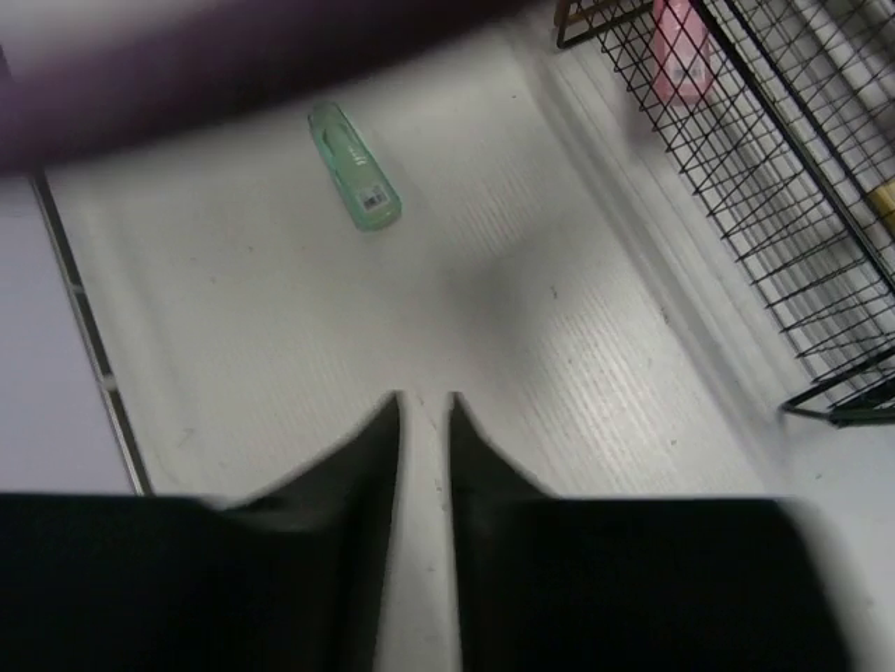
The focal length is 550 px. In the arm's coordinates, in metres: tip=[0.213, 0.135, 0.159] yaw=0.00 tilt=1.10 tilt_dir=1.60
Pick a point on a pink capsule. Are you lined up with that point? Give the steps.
Pink capsule: pixel (681, 63)
Going straight down, the gripper lands at: (451, 432)
Offset right in the image ~ 0.125 m
Offset up in the image ~ 0.195 m
Image right, in the arm's axes = (cos(yaw), sin(yaw)) = (cos(0.00), sin(0.00)) = (1.000, 0.000)
Image up, in the arm's axes = (-sin(yaw), cos(yaw)) = (0.000, 1.000)
Move = offset right * image right + offset up * image up = 0.125 * (1.000, 0.000) + 0.195 * (0.000, 1.000) = (0.125, 0.195) m
Goal = tip + move = (0.213, 0.135) + (0.125, 0.195) = (0.338, 0.330) m
Distance to move = sqrt(0.125**2 + 0.195**2) = 0.232 m
Lined up (within 0.02 m)? 0.232 >= 0.02, so no
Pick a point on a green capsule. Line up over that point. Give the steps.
Green capsule: pixel (354, 165)
Going straight down, the gripper lands at: (451, 432)
Offset right in the image ~ -0.056 m
Offset up in the image ~ 0.149 m
Image right, in the arm's axes = (cos(yaw), sin(yaw)) = (cos(0.00), sin(0.00)) = (1.000, 0.000)
Image up, in the arm's axes = (-sin(yaw), cos(yaw)) = (0.000, 1.000)
Move = offset right * image right + offset up * image up = -0.056 * (1.000, 0.000) + 0.149 * (0.000, 1.000) = (-0.056, 0.149) m
Goal = tip + move = (0.213, 0.135) + (-0.056, 0.149) = (0.157, 0.284) m
Distance to move = sqrt((-0.056)**2 + 0.149**2) = 0.159 m
Already lined up (within 0.02 m)? 0.159 >= 0.02, so no
